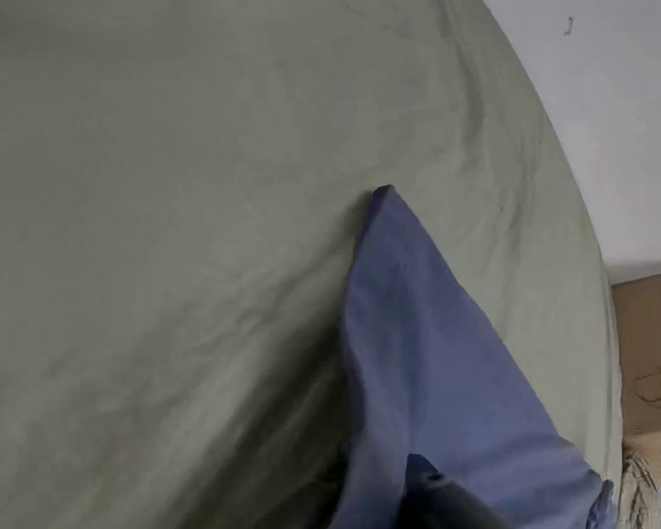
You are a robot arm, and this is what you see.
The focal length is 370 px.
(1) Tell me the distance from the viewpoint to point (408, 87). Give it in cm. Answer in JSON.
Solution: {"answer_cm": 19.9}
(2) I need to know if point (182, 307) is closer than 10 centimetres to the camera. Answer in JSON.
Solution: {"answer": true}
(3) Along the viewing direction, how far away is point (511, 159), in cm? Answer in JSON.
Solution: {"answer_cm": 33.1}
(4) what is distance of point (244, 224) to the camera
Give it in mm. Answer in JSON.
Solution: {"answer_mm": 100}
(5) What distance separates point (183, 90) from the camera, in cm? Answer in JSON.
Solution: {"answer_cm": 9.6}
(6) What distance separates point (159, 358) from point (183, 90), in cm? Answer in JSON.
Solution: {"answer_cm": 7.5}
